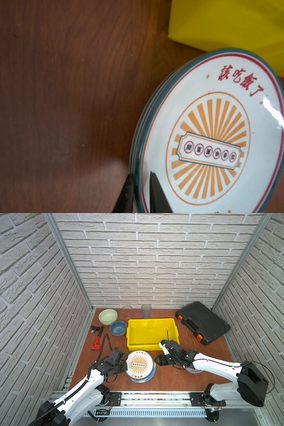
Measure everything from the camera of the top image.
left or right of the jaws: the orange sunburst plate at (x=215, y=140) Right.
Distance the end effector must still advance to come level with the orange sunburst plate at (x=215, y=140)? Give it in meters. 0.052 m.
